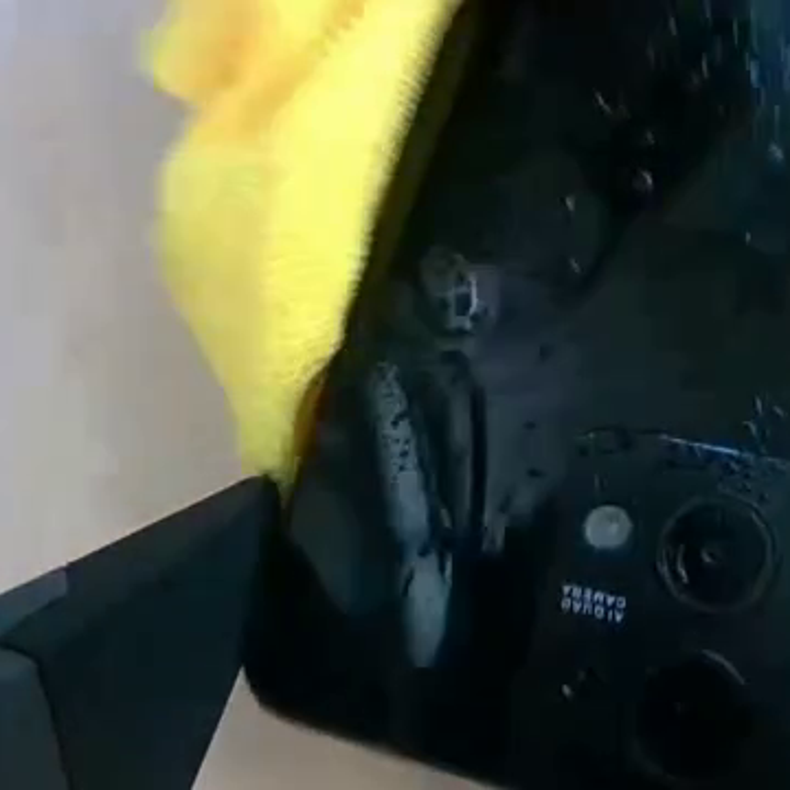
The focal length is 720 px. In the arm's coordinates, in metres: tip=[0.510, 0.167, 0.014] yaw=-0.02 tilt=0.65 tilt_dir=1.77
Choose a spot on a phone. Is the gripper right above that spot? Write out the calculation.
Phone: pixel (545, 604)
Going straight down, the gripper lands at: (569, 516)
Gap right in the image ≈ -0.002 m
Gap up in the image ≈ -0.012 m
Image right, in the arm's axes = (cos(yaw), sin(yaw)) = (cos(-0.02), sin(-0.02)) = (1.000, -0.020)
Image up, in the arm's axes = (-sin(yaw), cos(yaw)) = (0.020, 1.000)
Move = gap right × image right + gap up × image up = -0.002 × (1.000, -0.020) + (-0.012) × (0.020, 1.000) = (-0.002, -0.012) m
Goal = tip + move = (0.510, 0.167) + (-0.002, -0.012) = (0.508, 0.155) m
Length of the move = √((-0.002)² + (-0.012)²) = 0.012 m
Lined up (within 0.02 m)? 0.012 < 0.02, so yes
